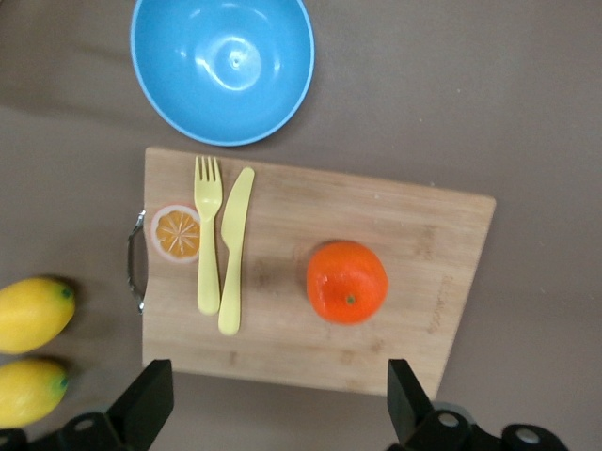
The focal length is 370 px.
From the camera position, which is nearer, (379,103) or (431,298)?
(379,103)

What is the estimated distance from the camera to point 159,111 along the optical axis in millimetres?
278

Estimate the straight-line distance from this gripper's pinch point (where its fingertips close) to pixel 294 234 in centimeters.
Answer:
19.8

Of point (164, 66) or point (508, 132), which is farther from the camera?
point (508, 132)

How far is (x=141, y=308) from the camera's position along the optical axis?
1.245 feet

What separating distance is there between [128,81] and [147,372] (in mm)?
280

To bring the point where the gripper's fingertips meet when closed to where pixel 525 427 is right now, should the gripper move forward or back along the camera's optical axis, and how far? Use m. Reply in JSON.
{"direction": "back", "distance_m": 0.068}

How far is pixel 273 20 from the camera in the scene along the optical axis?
0.947 feet

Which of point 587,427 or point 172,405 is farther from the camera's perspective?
point 587,427

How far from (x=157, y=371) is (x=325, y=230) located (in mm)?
235

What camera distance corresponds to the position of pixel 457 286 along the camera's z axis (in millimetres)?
372

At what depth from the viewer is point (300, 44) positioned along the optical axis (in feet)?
0.920

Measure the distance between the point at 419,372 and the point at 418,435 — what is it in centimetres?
33.6

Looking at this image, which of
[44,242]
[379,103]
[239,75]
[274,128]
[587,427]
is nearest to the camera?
[274,128]

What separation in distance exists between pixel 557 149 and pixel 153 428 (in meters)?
0.396

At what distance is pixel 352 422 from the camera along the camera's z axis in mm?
438

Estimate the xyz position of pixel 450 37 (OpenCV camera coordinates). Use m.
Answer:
(0.127, -0.168, 0.316)

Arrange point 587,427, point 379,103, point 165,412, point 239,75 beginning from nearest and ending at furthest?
1. point 165,412
2. point 239,75
3. point 379,103
4. point 587,427

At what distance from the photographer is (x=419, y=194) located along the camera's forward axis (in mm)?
343

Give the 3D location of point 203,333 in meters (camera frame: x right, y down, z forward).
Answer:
(-0.106, 0.109, 0.384)

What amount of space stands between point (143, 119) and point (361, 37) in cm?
20.9

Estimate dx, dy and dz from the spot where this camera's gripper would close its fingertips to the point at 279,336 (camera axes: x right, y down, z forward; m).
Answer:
(-0.015, 0.052, 0.223)

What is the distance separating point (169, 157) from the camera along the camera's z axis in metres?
0.330

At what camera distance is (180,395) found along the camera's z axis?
0.422m

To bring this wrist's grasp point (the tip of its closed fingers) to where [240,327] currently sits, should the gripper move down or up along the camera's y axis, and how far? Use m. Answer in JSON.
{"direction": "down", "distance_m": 0.041}

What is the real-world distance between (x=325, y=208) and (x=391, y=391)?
0.724 ft

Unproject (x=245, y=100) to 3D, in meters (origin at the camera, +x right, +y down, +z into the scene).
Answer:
(-0.050, -0.112, 0.313)
